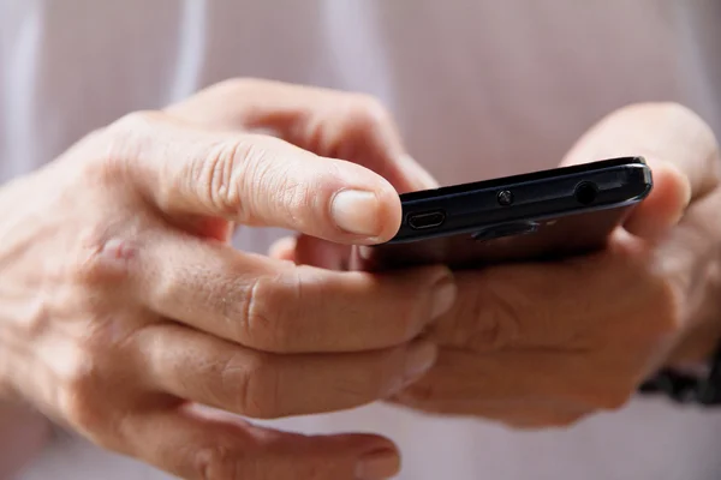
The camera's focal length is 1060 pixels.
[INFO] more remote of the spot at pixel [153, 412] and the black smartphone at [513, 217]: the spot at pixel [153, 412]
